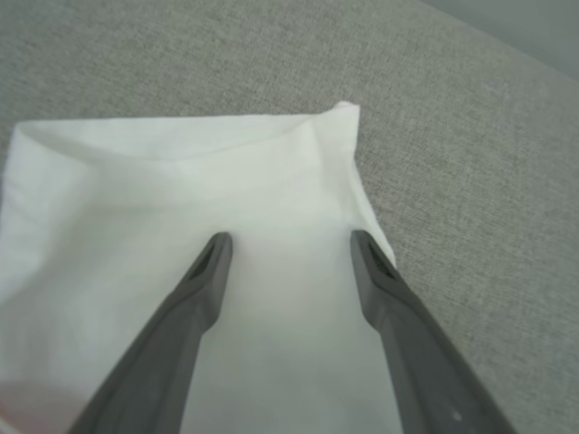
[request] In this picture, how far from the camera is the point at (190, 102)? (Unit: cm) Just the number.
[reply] 11.6
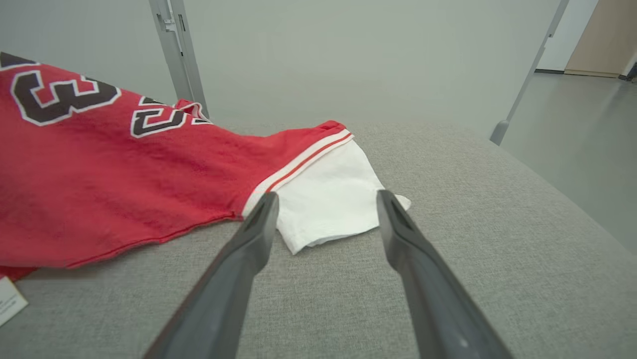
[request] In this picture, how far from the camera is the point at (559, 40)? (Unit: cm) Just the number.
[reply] 287.0
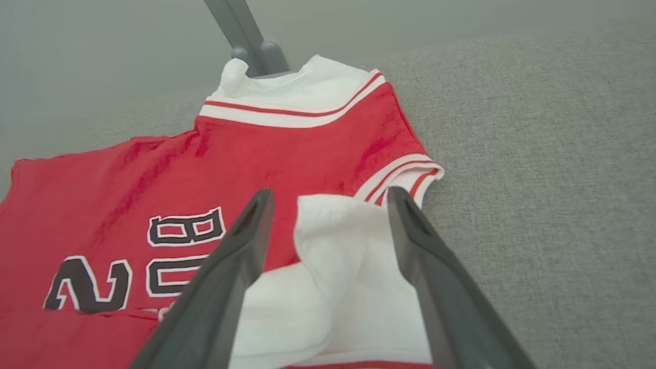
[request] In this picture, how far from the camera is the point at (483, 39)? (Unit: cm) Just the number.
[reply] 26.2
